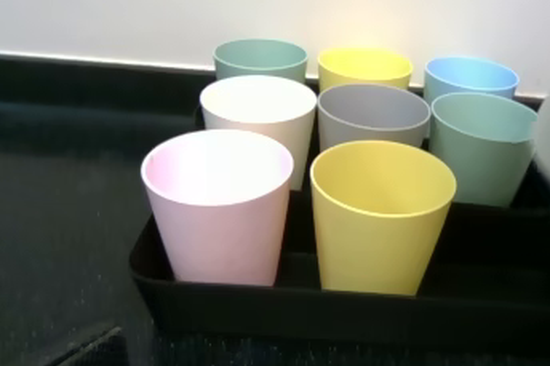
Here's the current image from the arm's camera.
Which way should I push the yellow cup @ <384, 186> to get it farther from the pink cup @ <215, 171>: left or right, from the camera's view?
right
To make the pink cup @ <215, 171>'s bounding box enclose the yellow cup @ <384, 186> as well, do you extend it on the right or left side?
right
